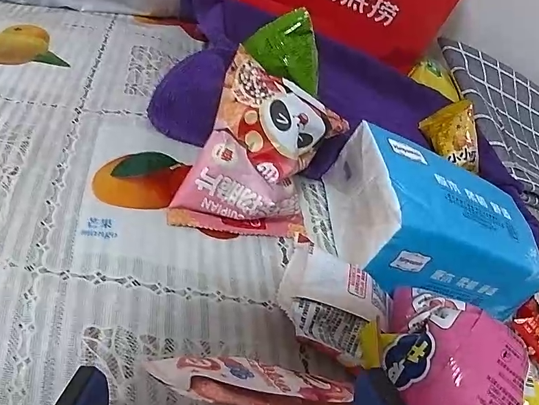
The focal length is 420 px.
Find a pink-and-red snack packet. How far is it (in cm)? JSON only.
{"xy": [271, 128], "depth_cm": 19.9}
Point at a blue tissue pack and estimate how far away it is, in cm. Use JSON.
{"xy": [412, 218], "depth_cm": 19.5}
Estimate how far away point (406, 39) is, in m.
0.397
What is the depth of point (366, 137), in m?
0.233
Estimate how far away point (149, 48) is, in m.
0.304
